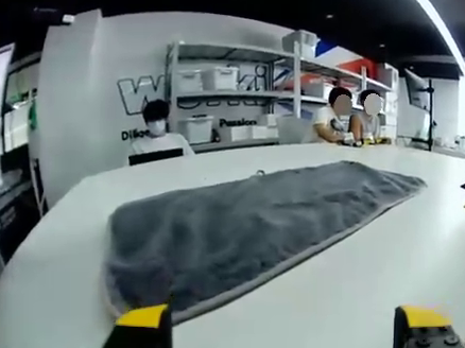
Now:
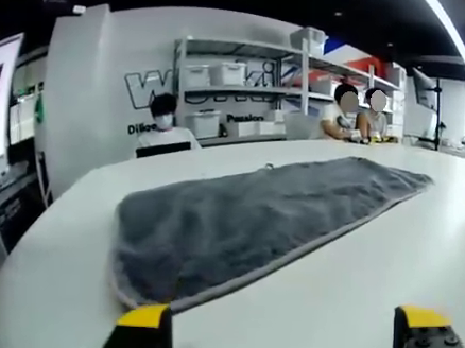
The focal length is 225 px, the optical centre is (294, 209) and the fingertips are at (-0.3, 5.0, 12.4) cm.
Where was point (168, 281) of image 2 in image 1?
[160, 296]
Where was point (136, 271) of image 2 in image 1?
[128, 284]
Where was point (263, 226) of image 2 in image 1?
[254, 237]
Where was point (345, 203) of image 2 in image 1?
[336, 210]
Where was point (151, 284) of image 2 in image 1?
[143, 298]
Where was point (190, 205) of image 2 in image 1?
[182, 215]
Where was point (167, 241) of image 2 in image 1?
[158, 253]
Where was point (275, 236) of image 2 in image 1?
[265, 247]
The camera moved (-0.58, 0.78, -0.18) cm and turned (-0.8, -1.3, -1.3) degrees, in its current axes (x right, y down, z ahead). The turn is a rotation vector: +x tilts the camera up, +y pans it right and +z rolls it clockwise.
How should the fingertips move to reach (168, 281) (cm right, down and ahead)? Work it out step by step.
In image 1: (160, 296)
Lens distortion: too large to triangulate
Estimated depth ≈ 16.7 cm
Right of the camera ≈ -11.0 cm
Down from the camera ≈ 6.2 cm
Offset = (right, down, depth) - fingertips = (-11.0, 6.2, 16.7) - (-0.3, 5.0, 12.4) = (-10.7, 1.2, 4.3) cm
Between the fingers? no
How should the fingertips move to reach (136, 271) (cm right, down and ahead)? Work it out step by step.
In image 1: (128, 284)
Lens distortion: too large to triangulate
Estimated depth ≈ 16.9 cm
Right of the camera ≈ -15.1 cm
Down from the camera ≈ 5.8 cm
Offset = (right, down, depth) - fingertips = (-15.1, 5.8, 16.9) - (-0.3, 5.0, 12.4) = (-14.8, 0.8, 4.5) cm
Between the fingers? no
